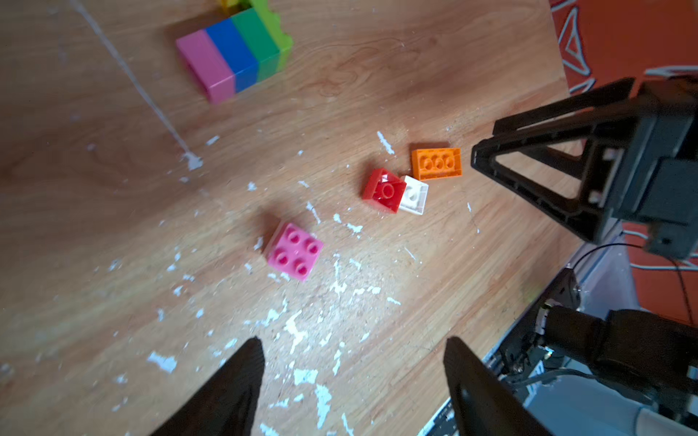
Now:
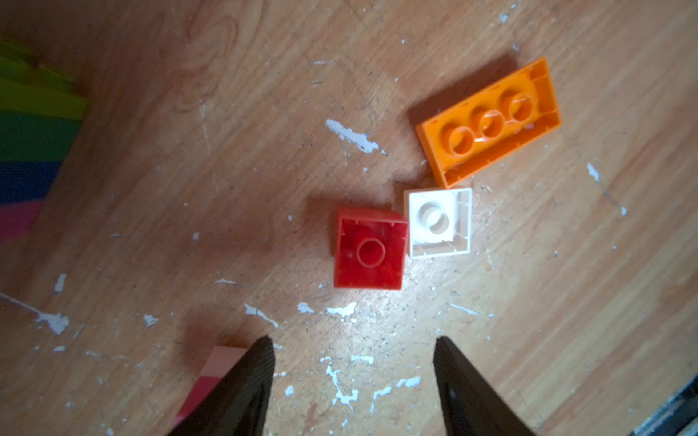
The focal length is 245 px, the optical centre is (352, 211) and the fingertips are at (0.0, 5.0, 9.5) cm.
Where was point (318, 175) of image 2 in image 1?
[366, 152]
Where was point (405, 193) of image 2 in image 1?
[403, 176]
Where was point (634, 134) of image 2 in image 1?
[483, 197]
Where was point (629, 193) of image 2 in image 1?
[480, 223]
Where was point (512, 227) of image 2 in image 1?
[437, 218]
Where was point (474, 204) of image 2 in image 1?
[424, 199]
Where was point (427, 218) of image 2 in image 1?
[408, 193]
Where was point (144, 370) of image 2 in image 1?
[230, 218]
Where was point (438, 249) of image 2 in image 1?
[410, 209]
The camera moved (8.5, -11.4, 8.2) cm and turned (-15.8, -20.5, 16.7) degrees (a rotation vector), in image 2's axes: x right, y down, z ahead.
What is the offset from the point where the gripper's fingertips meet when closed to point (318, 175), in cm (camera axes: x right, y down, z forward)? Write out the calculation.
In image 1: (366, 152)
Lens distortion: small
With the camera's turn undone = (366, 152) rotated by (15.8, 20.5, -16.7) degrees = (433, 49)
Disparity in y = 49 - 175 = -126 px
Pixels from centre = 49 - 211 = -162 px
Depth = (focal length * move down - pixels from centre * move ahead) / disparity = (245 * (-11.4) - (-162) * 8.2) / (-126) = (-2793 - (-1328.4)) / (-126) = -1464.6 / (-126) = 11.6 cm
Right of the camera = (x - centre x) * depth / focal length = (318 - 352) * 11.6 / 245 = -1.6 cm
Down from the camera = (y - centre y) * depth / focal length = (175 - 211) * 11.6 / 245 = -1.7 cm
Offset = (right, down, depth) - fingertips = (-1.6, -1.7, 11.6) - (0.0, 5.0, 9.5) = (-1.6, -6.7, 2.1) cm
Would closing now pinch that exact spot? no
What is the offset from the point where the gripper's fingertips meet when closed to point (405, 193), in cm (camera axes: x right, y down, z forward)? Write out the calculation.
In image 1: (403, 176)
Lens distortion: small
With the camera's turn undone = (403, 176) rotated by (15.8, 20.5, -16.7) degrees = (489, 58)
Disparity in y = 58 - 193 = -135 px
Pixels from centre = 58 - 211 = -153 px
Depth = (focal length * move down - pixels from centre * move ahead) / disparity = (245 * (-11.4) - (-153) * 8.2) / (-135) = (-2793 - (-1254.6)) / (-135) = -1538.4 / (-135) = 11.4 cm
Right of the camera = (x - centre x) * depth / focal length = (405 - 352) * 11.4 / 245 = 2.5 cm
Down from the camera = (y - centre y) * depth / focal length = (193 - 211) * 11.4 / 245 = -0.8 cm
Offset = (right, down, depth) - fingertips = (2.5, -0.8, 11.4) - (0.0, 5.0, 9.5) = (2.5, -5.8, 1.9) cm
Would closing now pinch that exact spot? no
